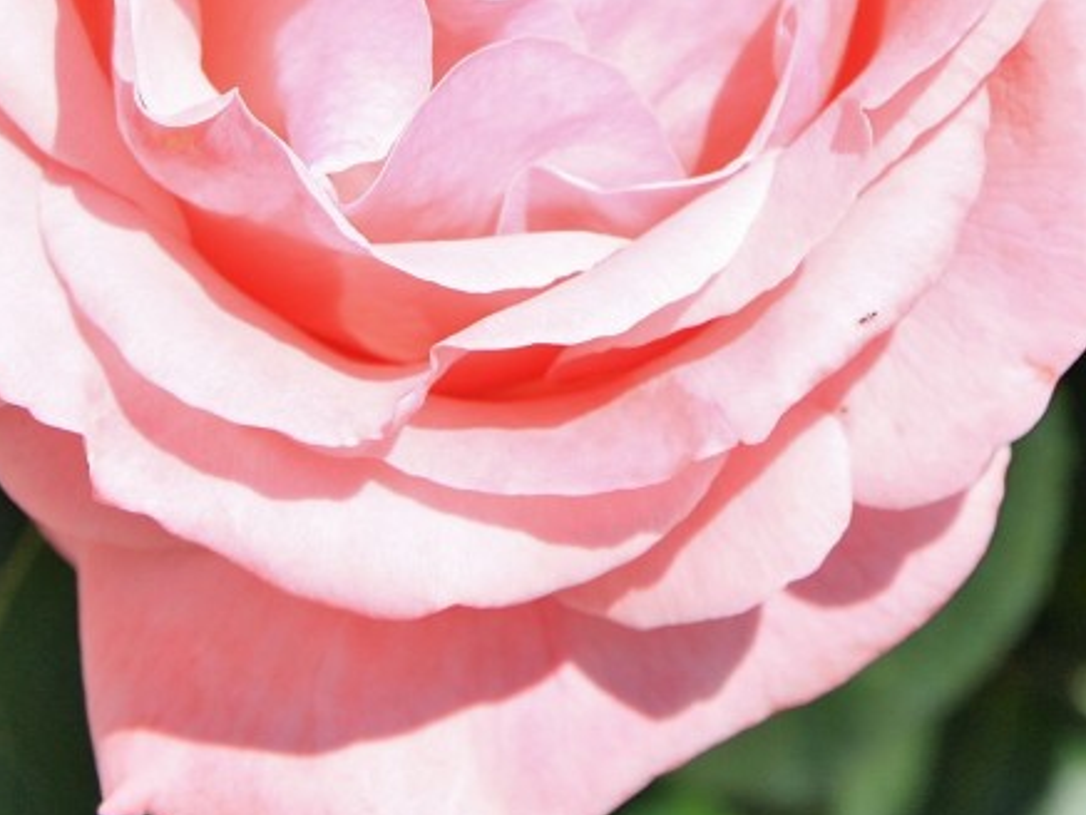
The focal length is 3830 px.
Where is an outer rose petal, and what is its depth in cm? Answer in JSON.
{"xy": [456, 699], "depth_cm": 21.9}
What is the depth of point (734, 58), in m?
0.223
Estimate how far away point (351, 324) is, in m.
0.222
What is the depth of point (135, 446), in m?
0.209
